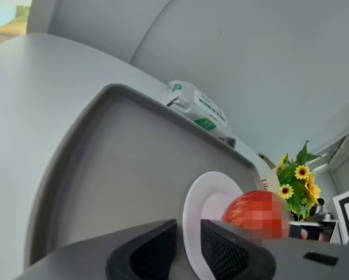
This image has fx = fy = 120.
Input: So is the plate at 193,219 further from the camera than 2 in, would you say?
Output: yes
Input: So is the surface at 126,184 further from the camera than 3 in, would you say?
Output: yes
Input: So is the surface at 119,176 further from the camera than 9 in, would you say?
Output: no
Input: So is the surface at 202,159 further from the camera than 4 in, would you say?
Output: yes
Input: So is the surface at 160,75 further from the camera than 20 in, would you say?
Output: no
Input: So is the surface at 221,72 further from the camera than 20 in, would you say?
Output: no
